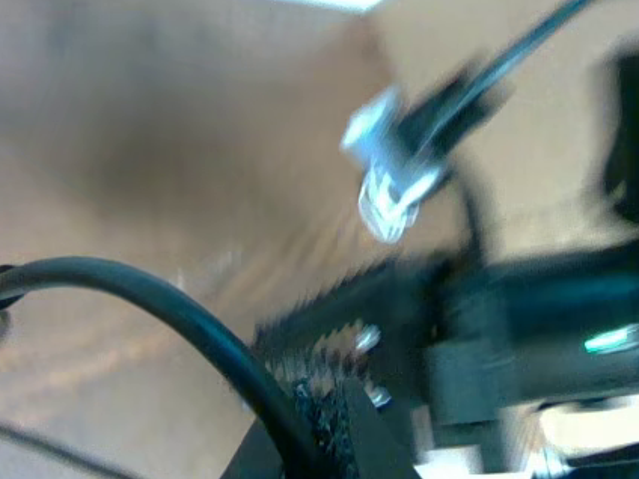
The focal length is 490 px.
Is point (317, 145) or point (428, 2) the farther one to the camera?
point (428, 2)

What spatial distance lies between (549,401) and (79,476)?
296mm

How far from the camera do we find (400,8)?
0.787 m

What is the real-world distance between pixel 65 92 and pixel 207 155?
13.3cm

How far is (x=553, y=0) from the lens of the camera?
2.156ft

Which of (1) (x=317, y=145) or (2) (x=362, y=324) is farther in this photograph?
(1) (x=317, y=145)

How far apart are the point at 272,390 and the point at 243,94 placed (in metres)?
0.496

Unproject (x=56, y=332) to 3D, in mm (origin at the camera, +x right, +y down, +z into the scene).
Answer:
(-178, 63, 329)

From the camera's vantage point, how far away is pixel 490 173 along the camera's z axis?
0.775 meters

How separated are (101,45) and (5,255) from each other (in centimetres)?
20.2

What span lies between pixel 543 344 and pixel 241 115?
422 millimetres

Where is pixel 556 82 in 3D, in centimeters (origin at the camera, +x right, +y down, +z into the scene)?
(33.3, -22.1, 68.2)

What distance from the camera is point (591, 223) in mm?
710

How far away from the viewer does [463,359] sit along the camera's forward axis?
0.160 metres

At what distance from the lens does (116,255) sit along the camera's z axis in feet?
1.232

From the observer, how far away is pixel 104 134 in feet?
1.297

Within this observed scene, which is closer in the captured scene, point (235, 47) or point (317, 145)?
point (235, 47)

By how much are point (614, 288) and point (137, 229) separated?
0.338 metres

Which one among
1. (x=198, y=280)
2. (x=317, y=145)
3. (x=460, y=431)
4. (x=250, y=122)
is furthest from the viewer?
(x=317, y=145)

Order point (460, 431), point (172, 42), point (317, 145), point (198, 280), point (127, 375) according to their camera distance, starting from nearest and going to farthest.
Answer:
point (460, 431), point (127, 375), point (198, 280), point (172, 42), point (317, 145)

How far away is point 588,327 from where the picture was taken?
0.163 metres

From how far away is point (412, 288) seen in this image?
0.173 m

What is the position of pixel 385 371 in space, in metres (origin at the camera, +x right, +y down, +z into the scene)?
(0.023, 0.045, 0.170)
